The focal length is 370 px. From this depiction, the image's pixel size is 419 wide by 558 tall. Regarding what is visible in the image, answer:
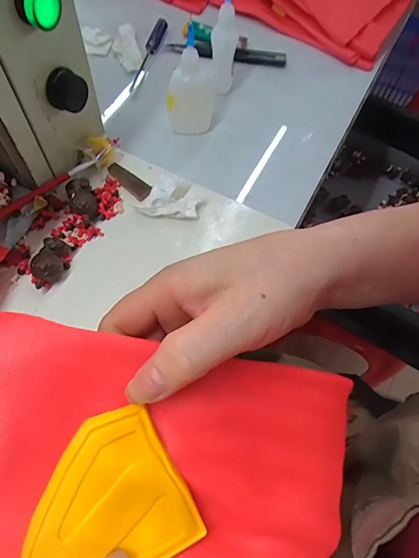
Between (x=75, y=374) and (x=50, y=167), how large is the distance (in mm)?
245

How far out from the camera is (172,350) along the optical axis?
0.157m

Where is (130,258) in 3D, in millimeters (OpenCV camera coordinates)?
(-70, -18, 329)

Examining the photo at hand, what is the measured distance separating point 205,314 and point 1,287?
228mm

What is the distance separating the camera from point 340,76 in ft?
1.492

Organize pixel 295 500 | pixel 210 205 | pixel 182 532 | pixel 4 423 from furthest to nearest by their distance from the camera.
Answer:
pixel 210 205 > pixel 295 500 > pixel 182 532 > pixel 4 423

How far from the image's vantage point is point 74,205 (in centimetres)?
32.5

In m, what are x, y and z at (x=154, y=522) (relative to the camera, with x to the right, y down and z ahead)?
(-0.025, 0.110, 0.164)

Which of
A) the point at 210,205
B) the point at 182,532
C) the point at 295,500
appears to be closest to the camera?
the point at 182,532

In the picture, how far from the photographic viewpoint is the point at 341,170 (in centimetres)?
76.1

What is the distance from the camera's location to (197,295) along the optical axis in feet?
0.582

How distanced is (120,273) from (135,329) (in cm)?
14.9

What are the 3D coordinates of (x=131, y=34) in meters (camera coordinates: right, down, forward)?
(-0.093, -0.289, 0.446)

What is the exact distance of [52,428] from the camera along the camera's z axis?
0.506 feet

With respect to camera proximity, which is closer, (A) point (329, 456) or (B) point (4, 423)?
(B) point (4, 423)

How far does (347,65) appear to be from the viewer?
44.8 cm

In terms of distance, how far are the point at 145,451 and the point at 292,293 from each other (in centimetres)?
9.7

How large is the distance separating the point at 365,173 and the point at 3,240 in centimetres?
68.2

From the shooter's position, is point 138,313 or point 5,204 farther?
point 5,204

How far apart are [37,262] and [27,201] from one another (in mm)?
67

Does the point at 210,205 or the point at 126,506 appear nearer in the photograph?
the point at 126,506

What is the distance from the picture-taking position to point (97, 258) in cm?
33.0

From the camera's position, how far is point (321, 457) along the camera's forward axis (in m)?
0.201
